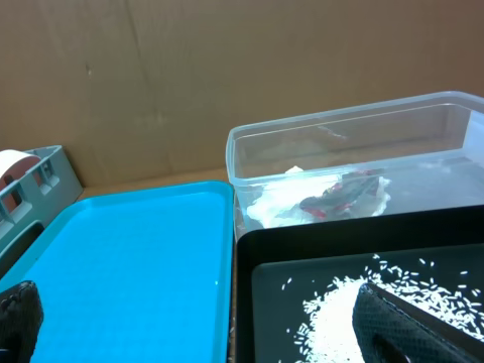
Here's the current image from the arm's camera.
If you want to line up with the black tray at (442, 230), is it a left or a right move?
right
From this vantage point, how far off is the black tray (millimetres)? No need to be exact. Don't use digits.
three hundred twenty-six millimetres
